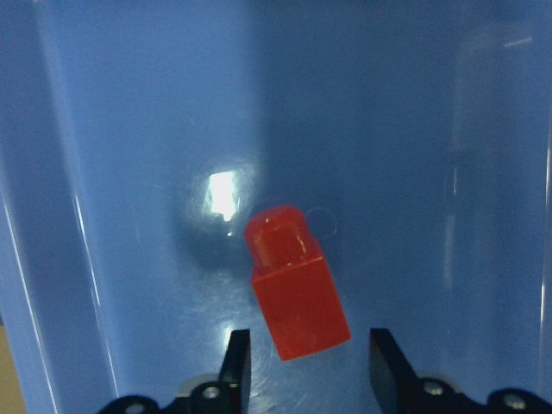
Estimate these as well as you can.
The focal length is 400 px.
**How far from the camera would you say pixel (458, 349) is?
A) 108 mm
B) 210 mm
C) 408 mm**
B)

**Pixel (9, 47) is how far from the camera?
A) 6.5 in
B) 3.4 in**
A)

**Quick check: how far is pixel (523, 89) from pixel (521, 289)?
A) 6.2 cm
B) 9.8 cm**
B)

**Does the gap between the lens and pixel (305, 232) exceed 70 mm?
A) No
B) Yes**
B)

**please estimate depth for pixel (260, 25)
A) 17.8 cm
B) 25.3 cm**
A)

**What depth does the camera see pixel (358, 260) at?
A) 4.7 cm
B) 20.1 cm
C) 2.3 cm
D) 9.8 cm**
B)

